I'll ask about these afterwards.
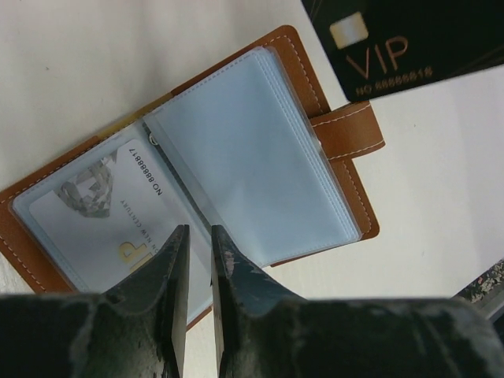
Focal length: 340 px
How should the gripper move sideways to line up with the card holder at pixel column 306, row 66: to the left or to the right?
right

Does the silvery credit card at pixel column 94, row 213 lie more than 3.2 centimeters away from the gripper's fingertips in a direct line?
Yes

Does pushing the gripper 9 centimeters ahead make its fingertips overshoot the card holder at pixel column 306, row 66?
Yes

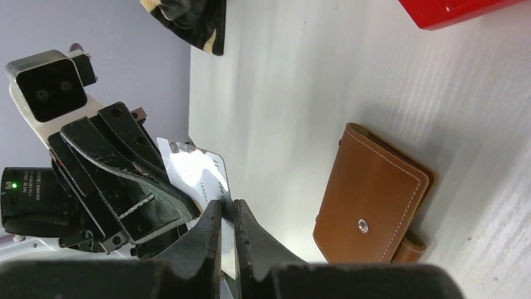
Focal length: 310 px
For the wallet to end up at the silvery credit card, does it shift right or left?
left

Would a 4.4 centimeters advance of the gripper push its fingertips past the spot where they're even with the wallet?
Yes

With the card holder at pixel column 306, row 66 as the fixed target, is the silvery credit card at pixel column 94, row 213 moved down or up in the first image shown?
up

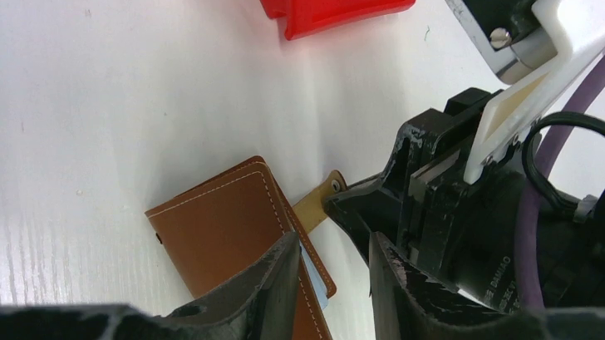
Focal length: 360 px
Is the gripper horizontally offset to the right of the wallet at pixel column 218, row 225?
Yes

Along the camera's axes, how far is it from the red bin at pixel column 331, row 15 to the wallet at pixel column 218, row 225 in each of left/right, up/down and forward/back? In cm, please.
4.8 left; 12.9 down; 7.2 back

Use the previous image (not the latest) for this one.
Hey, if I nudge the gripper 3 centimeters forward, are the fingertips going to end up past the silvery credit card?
Yes

